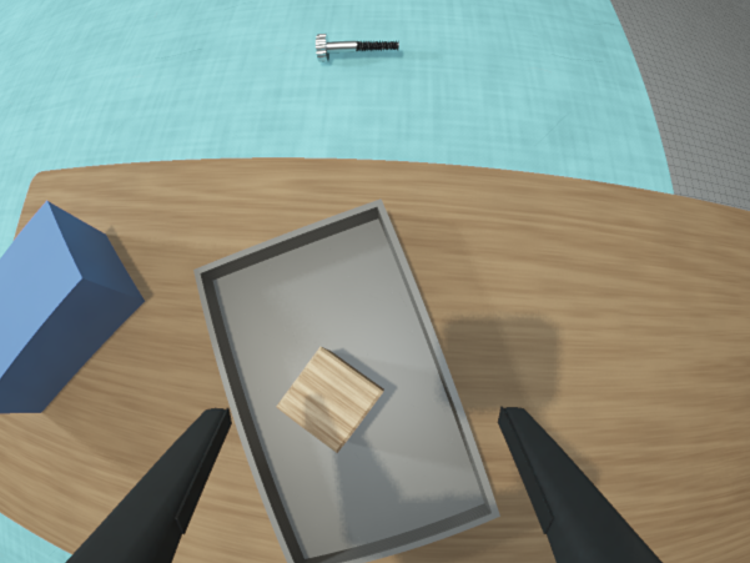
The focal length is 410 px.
How far apart are the fingertips and the bolt at (350, 46)? A rough figure will do.
221 millimeters
How much approach distance remains between the fingertips and the tray at (383, 337)? A rough figure will do.
93 millimeters
Do we move right or left to line up with the cube at (330, 398)?
left
Report fingertip-to-block at (41, 313) range. A rough figure will do.
162 millimeters
Is point (408, 71) less than 500 millimeters from the gripper's fingertips?
yes
Where is point (13, 559) left-right relative to the gripper fingers, and how far? A rough figure will do.
255 millimeters left
Relative to the hand, does point (407, 300) fall on the left or right?
right
